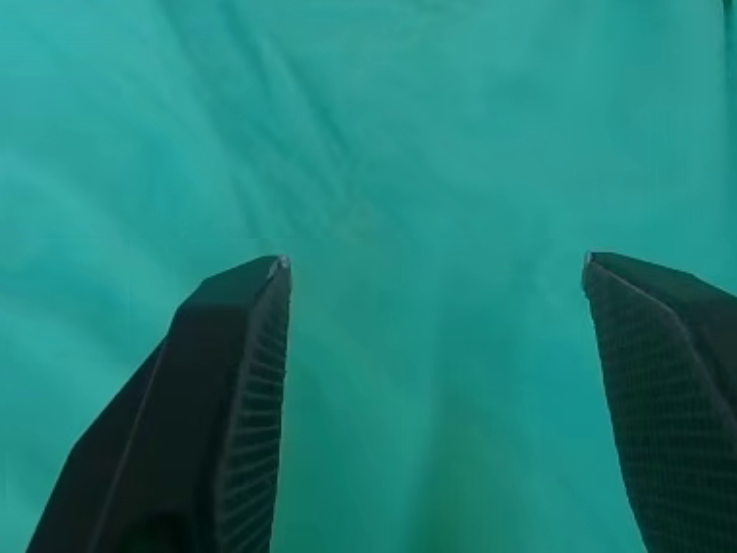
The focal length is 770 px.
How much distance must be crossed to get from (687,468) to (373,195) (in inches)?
5.00

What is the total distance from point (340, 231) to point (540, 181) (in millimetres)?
55

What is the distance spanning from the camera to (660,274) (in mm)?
88

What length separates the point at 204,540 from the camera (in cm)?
6.3

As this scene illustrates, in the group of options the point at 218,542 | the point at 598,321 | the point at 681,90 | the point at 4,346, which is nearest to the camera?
the point at 218,542

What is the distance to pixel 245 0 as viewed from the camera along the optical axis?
0.228 metres

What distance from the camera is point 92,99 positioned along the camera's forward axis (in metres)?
0.194

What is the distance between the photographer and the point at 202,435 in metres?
0.066

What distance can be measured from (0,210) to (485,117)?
123mm

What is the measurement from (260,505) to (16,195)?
0.127 m

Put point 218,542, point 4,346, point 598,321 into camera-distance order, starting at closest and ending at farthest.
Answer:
point 218,542
point 598,321
point 4,346

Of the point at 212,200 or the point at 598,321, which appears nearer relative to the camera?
the point at 598,321

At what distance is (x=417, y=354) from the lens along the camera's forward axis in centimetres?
17.1

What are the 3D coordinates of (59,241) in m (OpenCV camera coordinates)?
(-0.069, -0.008, 0.171)

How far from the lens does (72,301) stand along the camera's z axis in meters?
0.166

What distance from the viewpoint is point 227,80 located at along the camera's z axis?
206mm

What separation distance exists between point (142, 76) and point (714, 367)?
170 mm

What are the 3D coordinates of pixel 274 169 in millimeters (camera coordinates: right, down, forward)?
(-24, -27, 192)

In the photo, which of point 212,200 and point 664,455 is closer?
point 664,455

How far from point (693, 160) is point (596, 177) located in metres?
0.031

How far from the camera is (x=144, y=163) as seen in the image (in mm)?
187

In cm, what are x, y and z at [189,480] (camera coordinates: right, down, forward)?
(-1.4, 1.6, 6.3)

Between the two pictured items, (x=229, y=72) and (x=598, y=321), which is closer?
(x=598, y=321)
